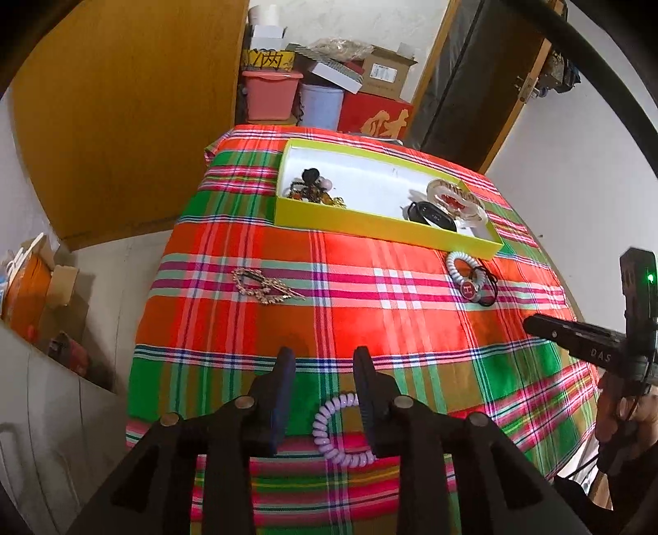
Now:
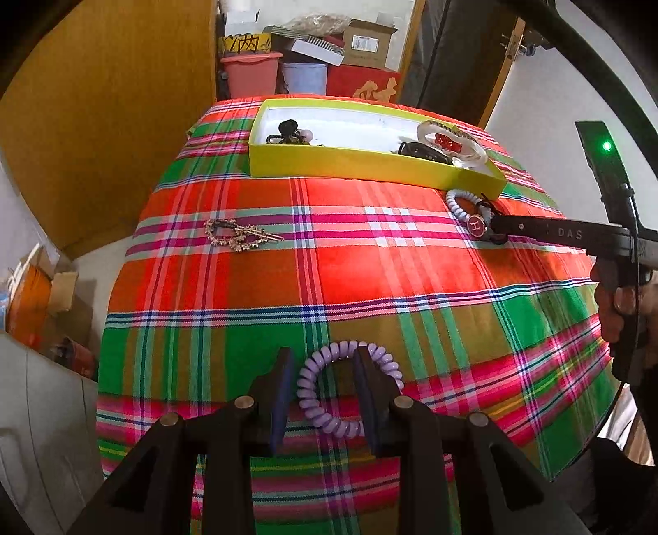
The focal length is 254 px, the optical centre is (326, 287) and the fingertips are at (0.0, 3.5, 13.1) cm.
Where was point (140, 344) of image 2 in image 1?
[174, 379]
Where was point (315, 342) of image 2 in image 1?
[327, 391]
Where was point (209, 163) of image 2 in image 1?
[233, 201]
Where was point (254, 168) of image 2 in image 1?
[278, 218]
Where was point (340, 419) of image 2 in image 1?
[345, 452]
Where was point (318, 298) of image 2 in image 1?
[331, 352]
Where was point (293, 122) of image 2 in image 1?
[316, 171]
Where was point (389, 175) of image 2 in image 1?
[397, 236]
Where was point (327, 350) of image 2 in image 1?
[337, 400]
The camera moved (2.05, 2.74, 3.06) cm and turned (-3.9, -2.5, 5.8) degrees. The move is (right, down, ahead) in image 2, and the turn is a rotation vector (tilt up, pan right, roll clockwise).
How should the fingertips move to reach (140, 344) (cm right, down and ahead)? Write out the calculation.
Match in image 1: (174, 379)
Lens distortion: too large to triangulate
Estimated depth ≈ 11.8 cm
Right of the camera ≈ -11.0 cm
Down from the camera ≈ 3.4 cm
Offset = (right, down, depth) - fingertips = (-11.0, 3.4, 11.8) - (0.0, 3.5, 13.1) = (-11.0, -0.1, -1.3) cm
Between the fingers? no
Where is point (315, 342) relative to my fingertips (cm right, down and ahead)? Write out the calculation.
Match in image 1: (327, 391)
Lens distortion: small
With the camera's turn undone = (327, 391) rotated by (3.9, 2.5, -5.8) degrees = (347, 370)
Disparity in x = 347 - 315 = 32 px
Pixels from centre = 347 - 326 = 21 px
Depth = (focal length × move right - pixels from centre × move ahead) / disparity = (254 × 2.05 - 21 × 3.06) / 32 = (520.7 - 64.26) / 32 = 456.44 / 32 = 14.3 cm
Right of the camera = (x - centre x) × depth / focal length = (315 - 326) × 14.3 / 254 = -0.6 cm
Down from the camera = (y - centre y) × depth / focal length = (342 - 287) × 14.3 / 254 = 3.1 cm
Offset = (right, down, depth) - fingertips = (-0.6, 3.1, 14.3) - (0.0, 3.5, 13.1) = (-0.6, -0.4, 1.2) cm
Between the fingers? maybe
